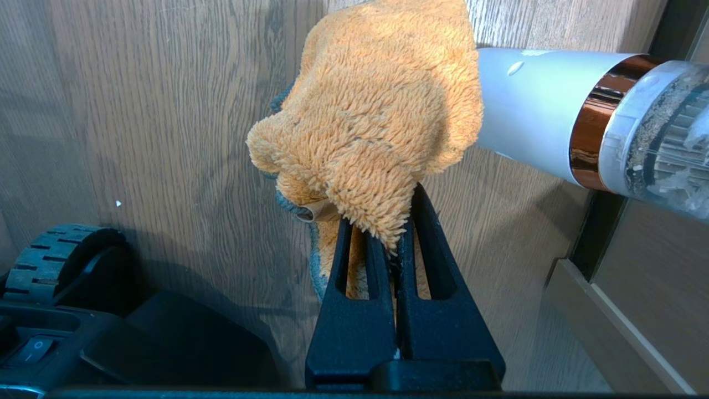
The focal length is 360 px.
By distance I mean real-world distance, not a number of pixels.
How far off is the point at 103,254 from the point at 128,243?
5.2 centimetres

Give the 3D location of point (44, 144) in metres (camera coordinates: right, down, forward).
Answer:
(-0.366, -0.065, 0.417)

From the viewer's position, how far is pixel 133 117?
40.0cm

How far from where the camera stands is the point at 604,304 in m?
0.385

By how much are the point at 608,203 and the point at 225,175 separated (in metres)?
0.435

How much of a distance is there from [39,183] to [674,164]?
59.8cm

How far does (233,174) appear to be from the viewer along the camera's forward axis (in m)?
0.421

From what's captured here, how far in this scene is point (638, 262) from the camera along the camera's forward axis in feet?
1.135

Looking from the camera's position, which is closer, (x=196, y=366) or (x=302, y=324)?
(x=196, y=366)

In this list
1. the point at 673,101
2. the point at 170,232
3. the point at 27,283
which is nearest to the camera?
the point at 673,101

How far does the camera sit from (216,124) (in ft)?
1.306

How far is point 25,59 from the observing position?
14.93 inches

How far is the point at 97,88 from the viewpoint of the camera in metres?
0.389

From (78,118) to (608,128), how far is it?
1.633ft

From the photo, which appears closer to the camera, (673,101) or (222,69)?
(673,101)

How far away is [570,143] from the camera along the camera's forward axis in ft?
0.595

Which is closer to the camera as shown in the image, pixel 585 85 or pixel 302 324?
pixel 585 85

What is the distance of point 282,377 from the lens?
1.748ft

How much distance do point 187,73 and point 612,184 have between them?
38.7cm

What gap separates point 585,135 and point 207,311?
0.471 meters

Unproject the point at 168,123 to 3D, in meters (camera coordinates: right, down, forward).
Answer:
(-0.210, -0.086, 0.400)

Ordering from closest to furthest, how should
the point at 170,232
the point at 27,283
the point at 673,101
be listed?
1. the point at 673,101
2. the point at 27,283
3. the point at 170,232

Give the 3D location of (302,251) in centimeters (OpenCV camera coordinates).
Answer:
(-6.8, 6.6, 45.6)
